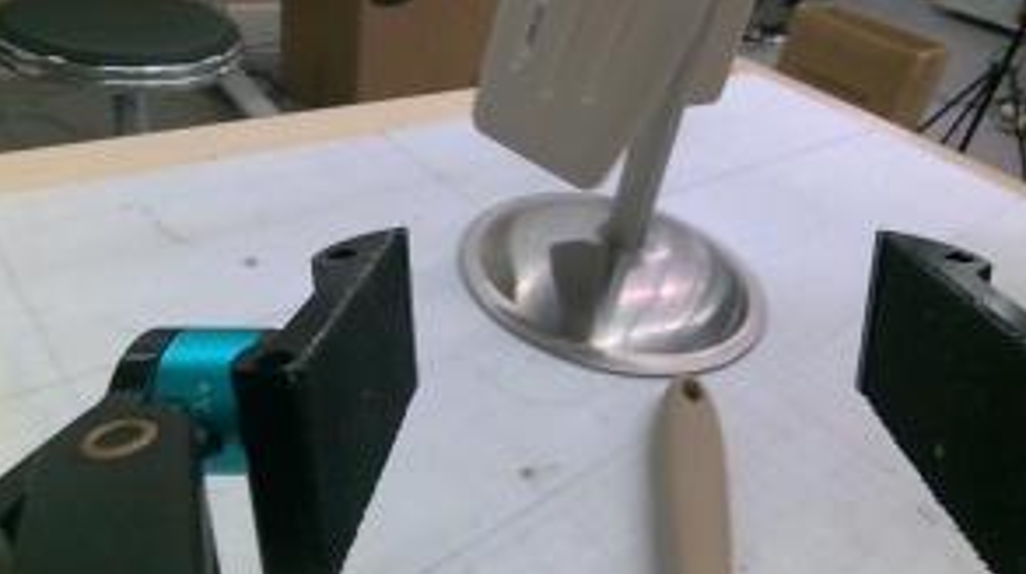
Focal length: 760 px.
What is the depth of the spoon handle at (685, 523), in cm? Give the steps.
Real size ≈ 2.3 cm
Opposite edges: (655, 526), (729, 521)
Size in pixels = √((729 - 655)² + (526 - 521)²) = 74 px
Distance = focal length × real size / size in pixels = 760 × 2.3 / 74 = 23.6 cm
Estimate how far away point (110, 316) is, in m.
0.282
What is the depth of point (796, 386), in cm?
32.3
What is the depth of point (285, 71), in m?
1.933
